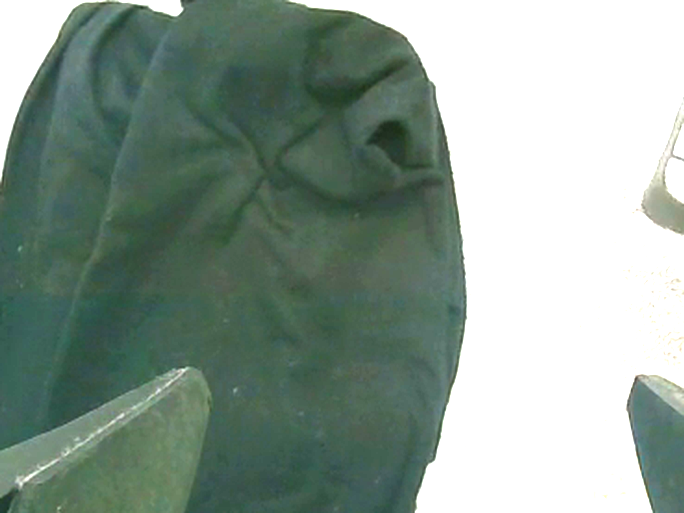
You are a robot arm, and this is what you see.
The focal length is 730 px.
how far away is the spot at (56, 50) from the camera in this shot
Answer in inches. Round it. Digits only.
15

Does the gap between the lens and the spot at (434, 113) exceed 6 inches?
Yes.

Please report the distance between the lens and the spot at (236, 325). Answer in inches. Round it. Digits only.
14

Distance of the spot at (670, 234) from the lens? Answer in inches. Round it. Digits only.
13

